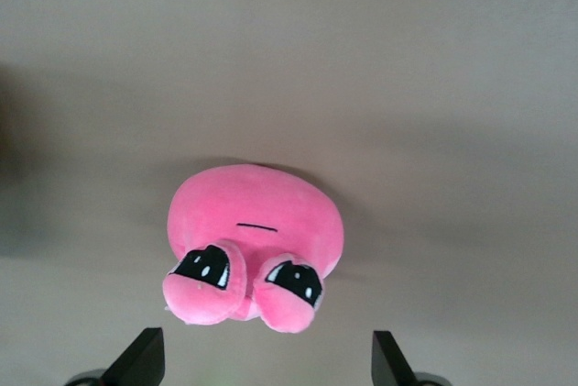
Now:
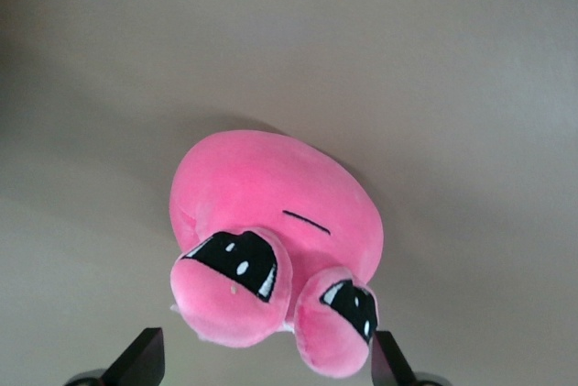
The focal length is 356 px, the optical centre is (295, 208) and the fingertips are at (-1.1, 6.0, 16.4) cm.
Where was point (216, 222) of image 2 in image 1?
[194, 244]
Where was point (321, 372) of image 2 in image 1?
[279, 330]
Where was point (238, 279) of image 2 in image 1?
[202, 279]
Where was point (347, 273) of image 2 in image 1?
[288, 257]
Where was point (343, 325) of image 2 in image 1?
[285, 293]
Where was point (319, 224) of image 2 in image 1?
[266, 226]
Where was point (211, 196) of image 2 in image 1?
[188, 227]
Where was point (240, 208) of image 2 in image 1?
[207, 230]
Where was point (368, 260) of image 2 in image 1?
[322, 242]
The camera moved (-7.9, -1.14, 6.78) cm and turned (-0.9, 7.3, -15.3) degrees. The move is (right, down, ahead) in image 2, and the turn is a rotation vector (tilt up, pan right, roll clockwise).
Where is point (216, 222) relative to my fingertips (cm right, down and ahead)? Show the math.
Same point in image 1: (194, 244)
Lens distortion: small
Without the rotation = (194, 244) rotated by (0.9, -7.3, 15.3) degrees = (138, 205)
Disparity in x = 138 - 216 = -78 px
Pixels from centre = 138 - 295 = -157 px
Depth = (focal length * move right - pixels from centre * move ahead) / disparity = (356 * (-7.9) - (-157) * 6.78) / (-78) = (-2812.4 - (-1064.46)) / (-78) = -1747.94 / (-78) = 22.4 cm
Right of the camera = (x - centre x) * depth / focal length = (216 - 295) * 22.4 / 356 = -5.0 cm
Down from the camera = (y - centre y) * depth / focal length = (222 - 208) * 22.4 / 356 = 0.9 cm
From the fingertips = (right, down, depth) - fingertips = (-5.0, 0.9, 22.4) - (-1.1, 6.0, 16.4) = (-3.9, -5.1, 6.0) cm
Between the fingers? no
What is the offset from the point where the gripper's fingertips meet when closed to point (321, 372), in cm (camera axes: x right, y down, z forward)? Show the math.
Same point in image 1: (279, 330)
Lens distortion: small
Without the rotation = (279, 330) rotated by (0.9, -7.3, 15.3) degrees = (202, 311)
Disparity in x = 202 - 321 = -119 px
Pixels from centre = 202 - 295 = -93 px
Depth = (focal length * move right - pixels from centre * move ahead) / disparity = (356 * (-7.9) - (-93) * 6.78) / (-119) = (-2812.4 - (-630.54)) / (-119) = -2181.86 / (-119) = 18.3 cm
Right of the camera = (x - centre x) * depth / focal length = (321 - 295) * 18.3 / 356 = 1.3 cm
Down from the camera = (y - centre y) * depth / focal length = (372 - 208) * 18.3 / 356 = 8.4 cm
From the fingertips = (right, down, depth) - fingertips = (1.3, 8.4, 18.3) - (-1.1, 6.0, 16.4) = (2.4, 2.4, 1.9) cm
Between the fingers? no
